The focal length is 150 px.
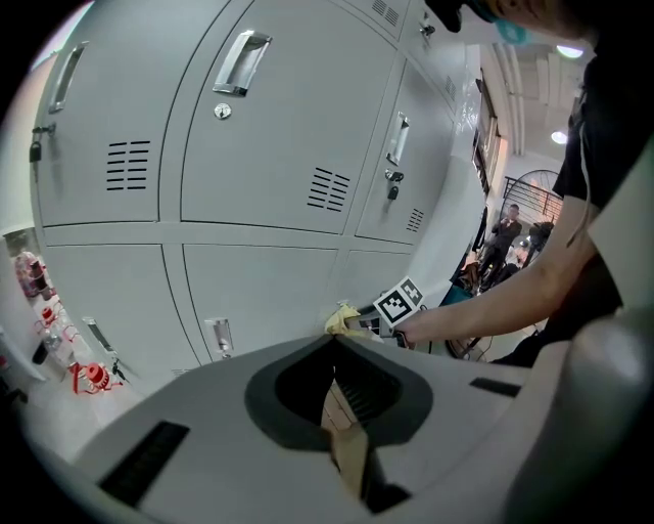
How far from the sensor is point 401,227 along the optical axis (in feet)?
1.260

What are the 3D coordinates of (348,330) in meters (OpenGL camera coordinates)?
(0.053, -0.183, -0.389)

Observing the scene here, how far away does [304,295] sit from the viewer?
32.1 cm

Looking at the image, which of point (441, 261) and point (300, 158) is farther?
point (441, 261)

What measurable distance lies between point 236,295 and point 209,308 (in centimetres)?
5.5

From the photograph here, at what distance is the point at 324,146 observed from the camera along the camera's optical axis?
20.3 cm

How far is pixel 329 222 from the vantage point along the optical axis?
10.66 inches

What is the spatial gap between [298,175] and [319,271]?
0.182 metres

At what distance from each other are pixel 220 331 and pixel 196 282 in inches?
4.70

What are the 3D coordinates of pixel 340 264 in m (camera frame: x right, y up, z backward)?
(0.025, -0.008, -0.333)

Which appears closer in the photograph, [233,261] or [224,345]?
[233,261]

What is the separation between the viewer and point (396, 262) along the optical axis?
0.454m

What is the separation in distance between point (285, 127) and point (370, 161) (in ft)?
0.521

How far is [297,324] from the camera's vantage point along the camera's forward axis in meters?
0.357

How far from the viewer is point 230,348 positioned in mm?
285

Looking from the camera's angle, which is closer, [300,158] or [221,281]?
[300,158]

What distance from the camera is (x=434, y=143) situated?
307mm

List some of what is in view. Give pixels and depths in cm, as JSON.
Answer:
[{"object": "lockers", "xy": [266, 132], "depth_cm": 15.8}, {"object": "cloth", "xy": [341, 317], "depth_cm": 39.2}]
